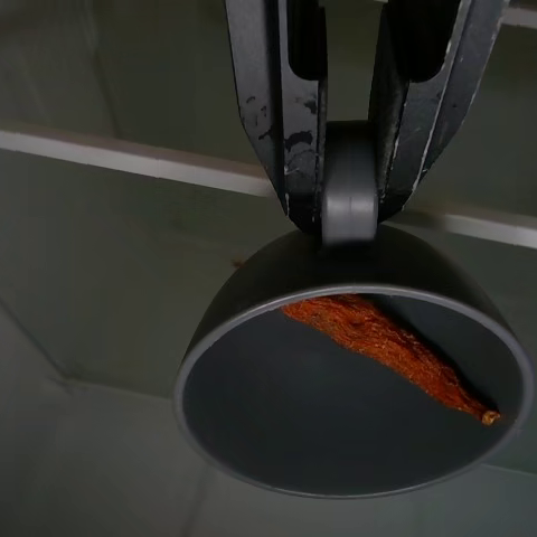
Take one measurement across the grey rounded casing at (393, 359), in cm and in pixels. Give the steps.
Actual span ≈ 7.6 cm
Endpoints: (179, 374), (522, 351)
Apparent span = √((522 - 179)² + (374 - 351)²) = 344 px
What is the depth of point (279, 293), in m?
0.083
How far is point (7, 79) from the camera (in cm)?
26.0
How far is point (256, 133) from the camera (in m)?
0.074
